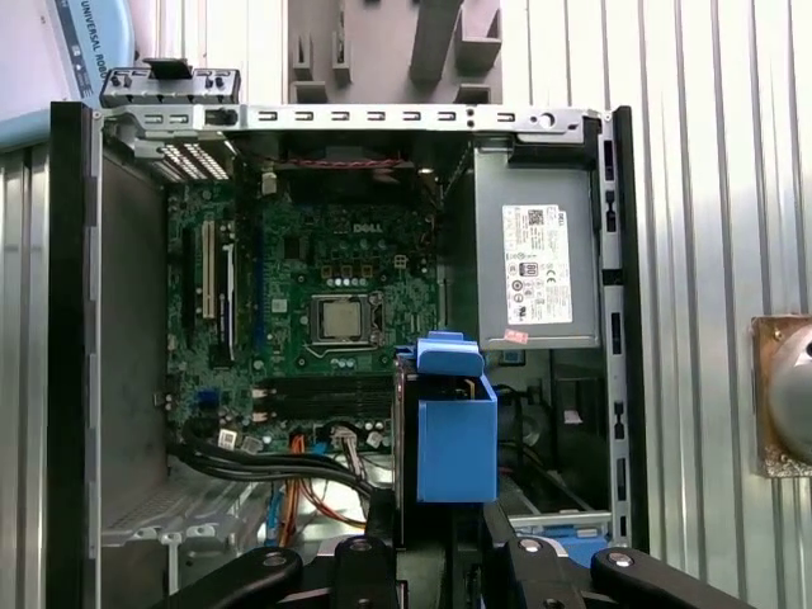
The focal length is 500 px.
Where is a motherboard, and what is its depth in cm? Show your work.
Pixel: (297, 294)
Opposite edges: (167, 313), (436, 316)
Span in pixels = sqrt((436 - 167)**2 + (316 - 313)**2) = 269 px
True span ~ 24.2 cm
Distance = focal length * true span / span in pixels = 500 * 24.2 / 269 = 45.0 cm
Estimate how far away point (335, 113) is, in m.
0.307
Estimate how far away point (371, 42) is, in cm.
48.0
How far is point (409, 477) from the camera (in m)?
0.129
